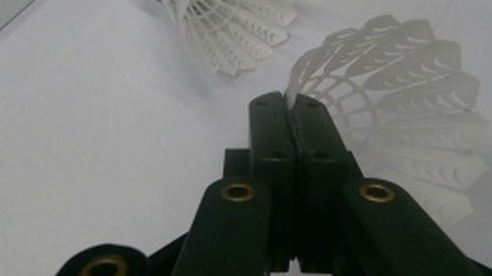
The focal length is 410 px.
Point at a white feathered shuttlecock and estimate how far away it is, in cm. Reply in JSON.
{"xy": [388, 84], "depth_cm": 14.4}
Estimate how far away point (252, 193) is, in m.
0.074
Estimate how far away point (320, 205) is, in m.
0.081
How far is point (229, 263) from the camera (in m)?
0.056
